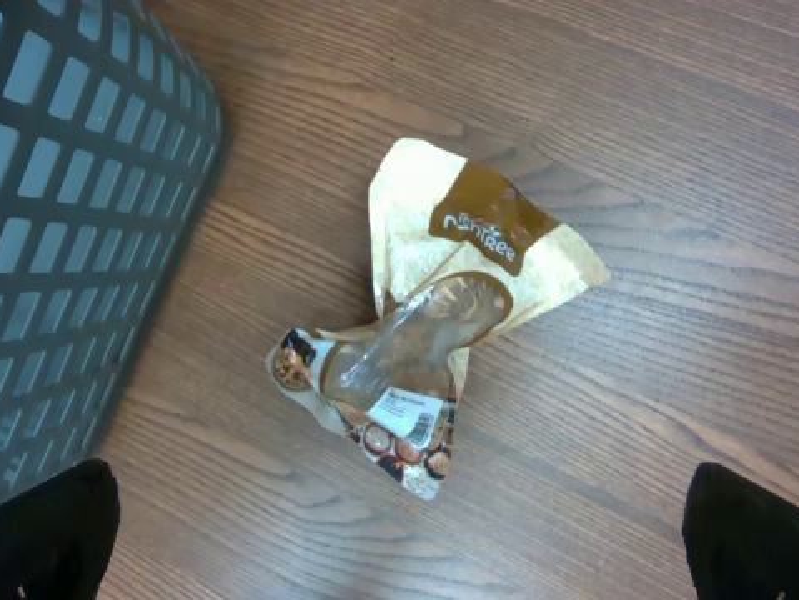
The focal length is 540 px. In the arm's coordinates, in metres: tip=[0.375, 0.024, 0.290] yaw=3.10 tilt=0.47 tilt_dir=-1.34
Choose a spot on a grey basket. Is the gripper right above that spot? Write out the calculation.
Grey basket: at (44, 130)
Going straight down, the gripper lands at: (447, 353)
Offset right in the picture ≈ -0.172 m
Offset up in the picture ≈ 0.106 m
Picture right, in the arm's axes = (cos(yaw), sin(yaw)) = (cos(3.10), sin(3.10)) = (-0.999, 0.042)
Picture up, in the arm's axes = (-sin(yaw), cos(yaw)) = (-0.042, -0.999)
Move = offset right × picture right + offset up × picture up = -0.172 × (-0.999, 0.042) + 0.106 × (-0.042, -0.999) = (0.167, -0.113) m
Goal = tip + move = (0.375, 0.024) + (0.167, -0.113) = (0.542, -0.089) m
Length of the move = √(0.167² + (-0.113)²) = 0.202 m
Lined up (within 0.02 m)? 0.202 ≥ 0.02, so no
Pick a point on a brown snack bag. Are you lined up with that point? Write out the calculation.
Brown snack bag: at (480, 264)
Going straight down, the gripper lands at: (447, 353)
Offset right in the picture ≈ 0.020 m
Offset up in the picture ≈ 0.056 m
Picture right, in the arm's axes = (cos(yaw), sin(yaw)) = (cos(3.10), sin(3.10)) = (-0.999, 0.042)
Picture up, in the arm's axes = (-sin(yaw), cos(yaw)) = (-0.042, -0.999)
Move = offset right × picture right + offset up × picture up = 0.020 × (-0.999, 0.042) + 0.056 × (-0.042, -0.999) = (-0.022, -0.055) m
Goal = tip + move = (0.375, 0.024) + (-0.022, -0.055) = (0.353, -0.031) m
Length of the move = √((-0.022)² + (-0.055)²) = 0.059 m
Lined up (within 0.02 m)? 0.059 ≥ 0.02, so no
